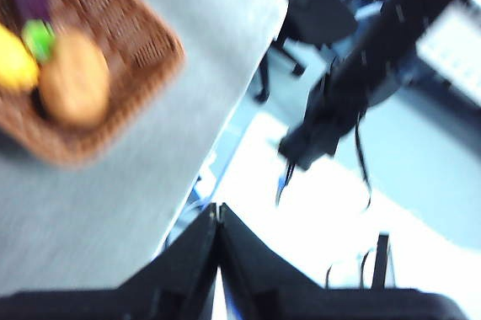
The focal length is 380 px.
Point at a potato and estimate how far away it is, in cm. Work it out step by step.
Pixel: (73, 78)
Endpoints: (74, 29), (74, 126)
Span in pixels = 126 - 29 = 97 px
Actual span ~ 9.7 cm
Depth = focal length * actual span / span in pixels = 380 * 9.7 / 97 = 38.0 cm
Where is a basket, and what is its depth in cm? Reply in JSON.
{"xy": [94, 2], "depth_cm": 44.8}
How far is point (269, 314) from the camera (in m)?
0.061
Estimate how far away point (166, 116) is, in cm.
50.0
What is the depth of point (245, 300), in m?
0.080
